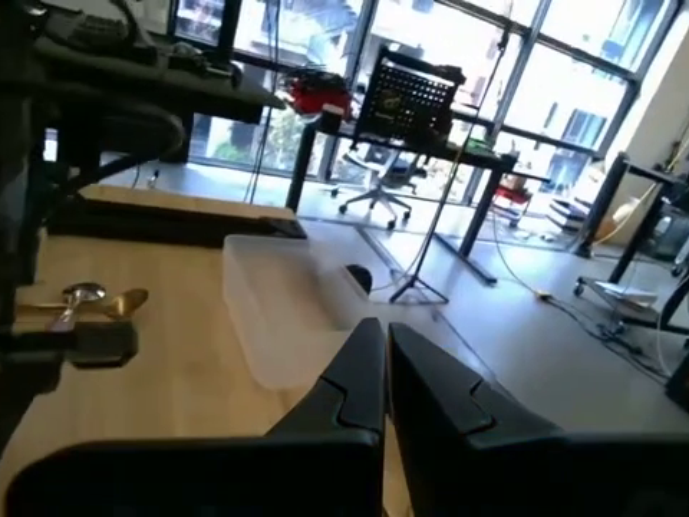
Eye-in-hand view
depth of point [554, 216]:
4.60 meters
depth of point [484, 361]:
2.21 meters
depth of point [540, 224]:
4.55 meters
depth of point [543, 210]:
4.64 meters
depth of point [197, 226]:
0.64 meters
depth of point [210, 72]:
0.98 meters
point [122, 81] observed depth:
0.85 meters
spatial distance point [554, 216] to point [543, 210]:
0.12 meters
